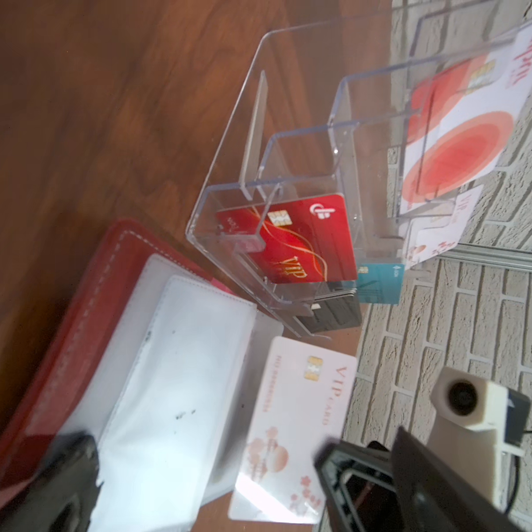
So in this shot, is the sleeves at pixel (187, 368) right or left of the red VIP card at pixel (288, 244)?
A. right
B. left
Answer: B.
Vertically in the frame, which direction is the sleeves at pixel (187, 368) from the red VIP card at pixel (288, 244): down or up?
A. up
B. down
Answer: B.
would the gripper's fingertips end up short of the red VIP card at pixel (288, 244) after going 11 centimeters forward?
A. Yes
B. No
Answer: B.
